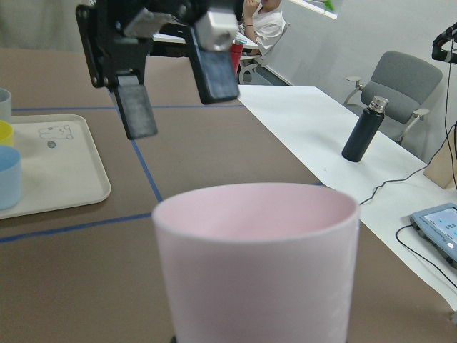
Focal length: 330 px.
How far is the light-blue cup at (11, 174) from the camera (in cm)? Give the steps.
Physical size ≈ 9.5 cm
Opposite edges: (11, 147), (11, 206)
Apparent size = 206 - 147 = 59 px
Distance from the camera = focal length × physical size / apparent size = 330 × 9.5 / 59 = 53.1 cm
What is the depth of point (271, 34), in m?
2.409
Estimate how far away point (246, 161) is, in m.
0.807
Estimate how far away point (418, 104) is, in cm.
229.4
